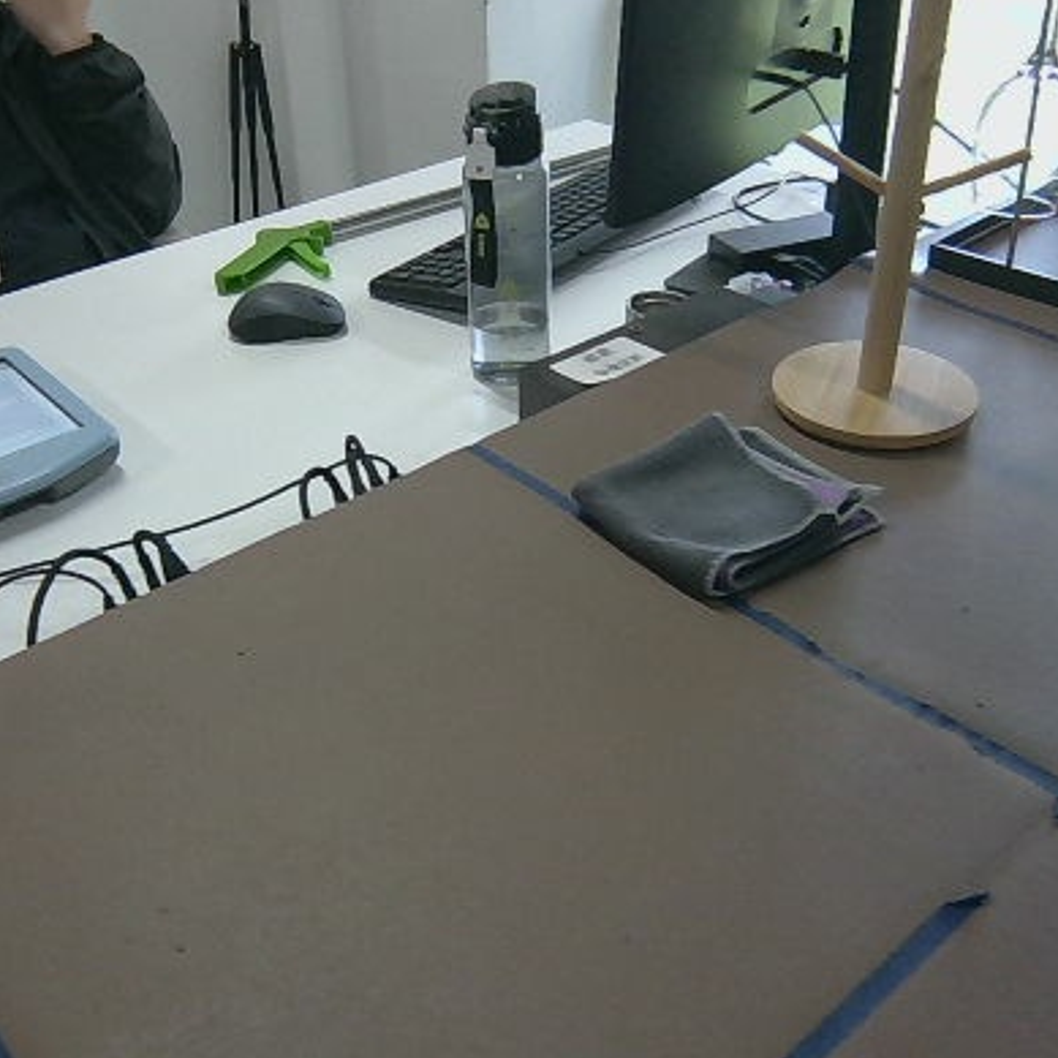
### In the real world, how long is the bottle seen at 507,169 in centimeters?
23.7

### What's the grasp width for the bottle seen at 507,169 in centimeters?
6.5

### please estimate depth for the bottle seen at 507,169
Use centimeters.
97.2

